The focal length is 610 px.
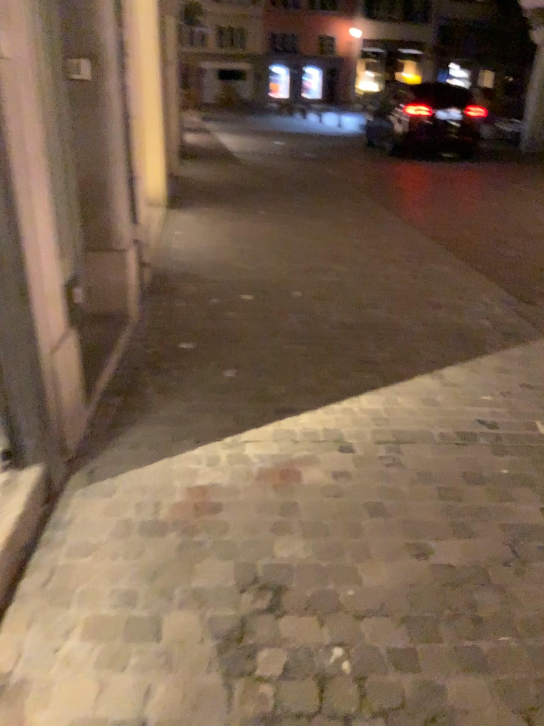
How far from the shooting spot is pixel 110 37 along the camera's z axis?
10.2ft

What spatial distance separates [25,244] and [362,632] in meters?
1.50

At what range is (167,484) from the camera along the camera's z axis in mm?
2223

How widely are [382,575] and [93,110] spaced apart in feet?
8.87

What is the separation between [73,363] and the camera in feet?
8.02

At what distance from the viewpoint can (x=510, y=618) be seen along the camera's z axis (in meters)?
1.71

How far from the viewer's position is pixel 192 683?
1.47 meters

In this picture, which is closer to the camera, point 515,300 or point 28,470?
point 28,470

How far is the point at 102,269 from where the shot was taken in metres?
3.52

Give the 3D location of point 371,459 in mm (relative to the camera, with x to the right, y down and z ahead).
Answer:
(401, 417, 2428)

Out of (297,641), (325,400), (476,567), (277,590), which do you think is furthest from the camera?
(325,400)

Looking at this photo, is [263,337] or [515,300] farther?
[515,300]

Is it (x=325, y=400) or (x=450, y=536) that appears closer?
(x=450, y=536)

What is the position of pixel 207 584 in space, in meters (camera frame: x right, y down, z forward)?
(-0.19, 0.67, 1.78)

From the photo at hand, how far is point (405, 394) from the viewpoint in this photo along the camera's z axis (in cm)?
298

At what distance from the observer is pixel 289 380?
10.1ft

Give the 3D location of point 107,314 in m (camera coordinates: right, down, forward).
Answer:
(-0.97, -0.24, 3.59)

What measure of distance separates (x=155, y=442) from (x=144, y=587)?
0.80 m

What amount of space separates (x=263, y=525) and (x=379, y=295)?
2.76 meters

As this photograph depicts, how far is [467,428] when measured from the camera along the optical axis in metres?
2.70

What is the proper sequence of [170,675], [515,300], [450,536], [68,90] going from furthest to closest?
[515,300], [68,90], [450,536], [170,675]

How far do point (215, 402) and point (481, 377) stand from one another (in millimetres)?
1431

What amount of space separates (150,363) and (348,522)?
5.05 feet
